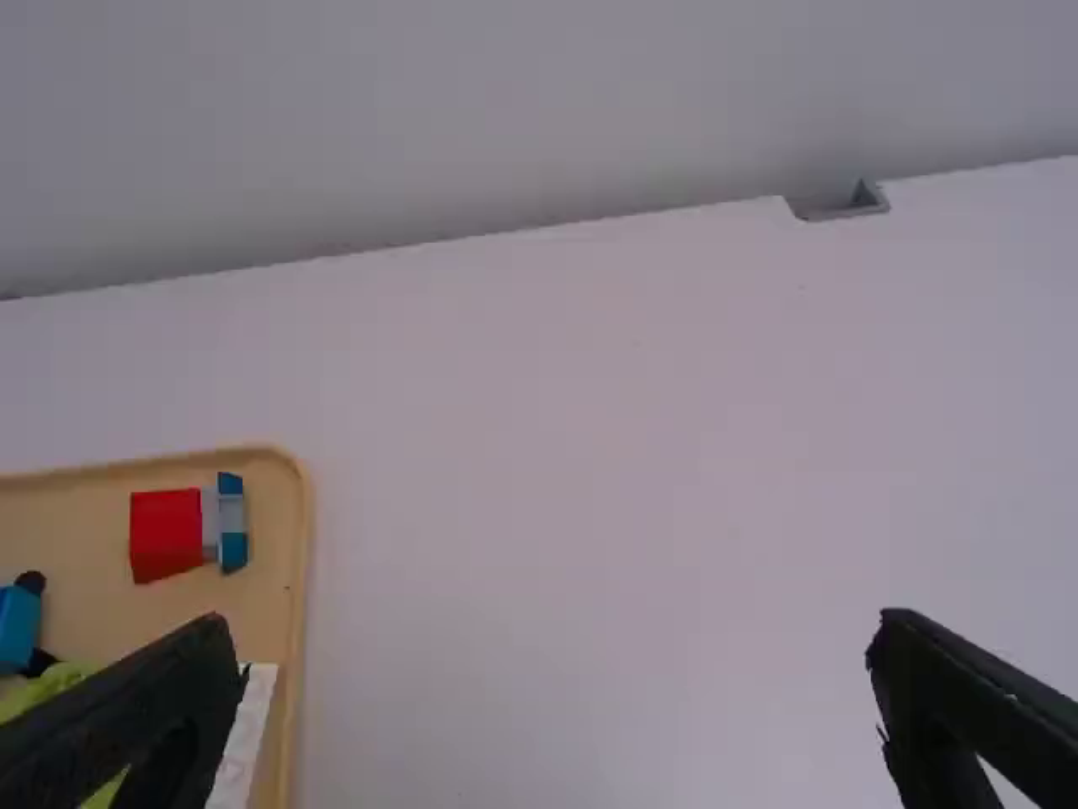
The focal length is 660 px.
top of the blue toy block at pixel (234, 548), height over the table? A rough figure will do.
around 18 millimetres
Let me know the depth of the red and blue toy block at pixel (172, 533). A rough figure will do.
around 297 millimetres
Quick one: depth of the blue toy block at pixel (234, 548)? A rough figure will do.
around 305 millimetres
